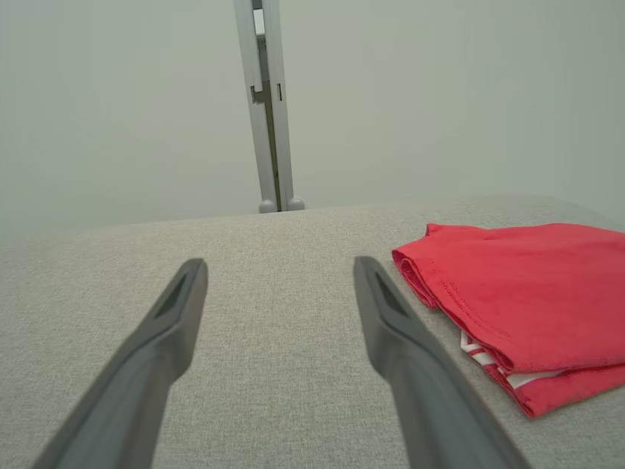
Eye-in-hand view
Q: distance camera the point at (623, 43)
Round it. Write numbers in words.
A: seventy-seven centimetres
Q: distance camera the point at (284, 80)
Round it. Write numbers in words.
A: seventy-nine centimetres
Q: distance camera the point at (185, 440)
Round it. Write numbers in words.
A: twenty-three centimetres
